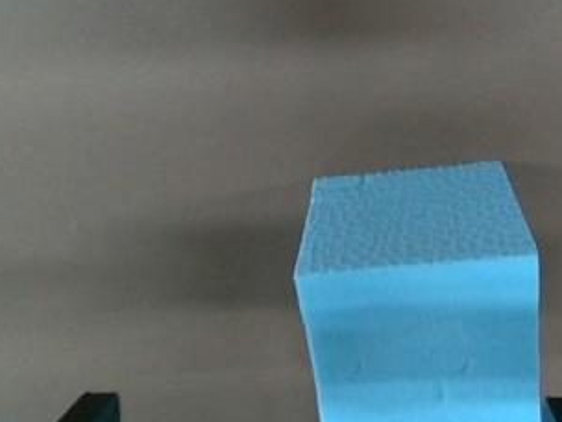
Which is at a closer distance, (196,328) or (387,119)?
(387,119)

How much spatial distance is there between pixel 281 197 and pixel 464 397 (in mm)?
90

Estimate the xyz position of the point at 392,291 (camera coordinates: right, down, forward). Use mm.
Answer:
(28, 19, 175)

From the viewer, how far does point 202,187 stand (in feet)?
0.80

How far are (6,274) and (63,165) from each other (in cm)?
5.1

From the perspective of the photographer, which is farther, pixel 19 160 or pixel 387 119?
pixel 19 160

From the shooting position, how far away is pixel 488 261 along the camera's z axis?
0.17m

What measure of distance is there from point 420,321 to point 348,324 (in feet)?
0.06

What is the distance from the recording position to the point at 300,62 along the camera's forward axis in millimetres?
219

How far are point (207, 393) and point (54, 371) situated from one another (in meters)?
0.06

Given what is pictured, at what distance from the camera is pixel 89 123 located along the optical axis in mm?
238

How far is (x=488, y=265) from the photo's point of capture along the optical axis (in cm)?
16.9

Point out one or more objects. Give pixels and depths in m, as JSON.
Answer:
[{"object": "blue block", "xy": [424, 313], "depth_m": 0.177}]

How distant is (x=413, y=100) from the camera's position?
22.0 centimetres

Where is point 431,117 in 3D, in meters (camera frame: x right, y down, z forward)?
(0.048, -0.029, 0.221)

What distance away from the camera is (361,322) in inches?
7.11

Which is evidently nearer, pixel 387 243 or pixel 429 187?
pixel 387 243

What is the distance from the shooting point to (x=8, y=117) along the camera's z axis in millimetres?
240
